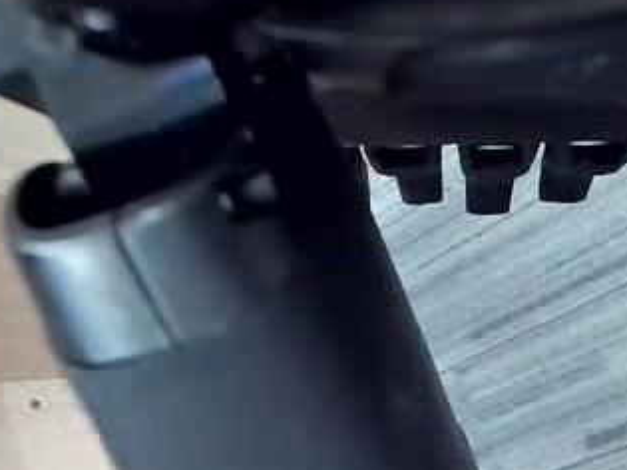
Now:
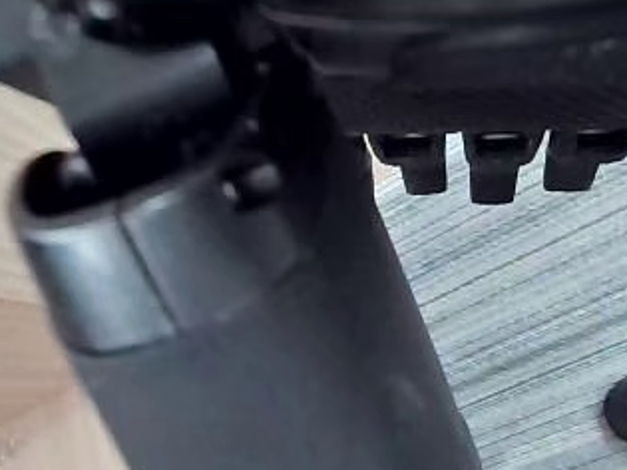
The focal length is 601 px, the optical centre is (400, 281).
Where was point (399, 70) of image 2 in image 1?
on the gripper
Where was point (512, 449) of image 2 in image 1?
[615, 355]
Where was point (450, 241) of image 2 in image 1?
hidden
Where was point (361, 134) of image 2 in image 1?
on the gripper
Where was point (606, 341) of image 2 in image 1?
out of view
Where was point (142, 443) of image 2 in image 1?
on the gripper
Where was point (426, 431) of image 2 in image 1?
on the gripper
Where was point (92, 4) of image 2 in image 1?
on the gripper
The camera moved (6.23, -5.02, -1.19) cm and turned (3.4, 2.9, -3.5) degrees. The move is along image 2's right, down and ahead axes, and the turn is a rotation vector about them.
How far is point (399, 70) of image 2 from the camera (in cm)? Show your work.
In image 1: it moves with the camera, so can't triangulate
Depth: about 5.5 cm
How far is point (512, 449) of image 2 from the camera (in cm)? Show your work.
In image 1: (615, 355)
Lens distortion: small
With the camera's turn undone = (615, 355) rotated by (-3.4, -2.9, 3.5) degrees = (577, 402)
Shift in x = 577 - 512 = 65 px
Pixels from centre = 577 - 400 = 177 px
Depth = (focal length * move right - pixels from centre * move ahead) / shift = (601 * 6.23 - 177 * (-1.19)) / 65 = (3744.23 - (-210.63)) / 65 = 3954.86 / 65 = 60.8 cm
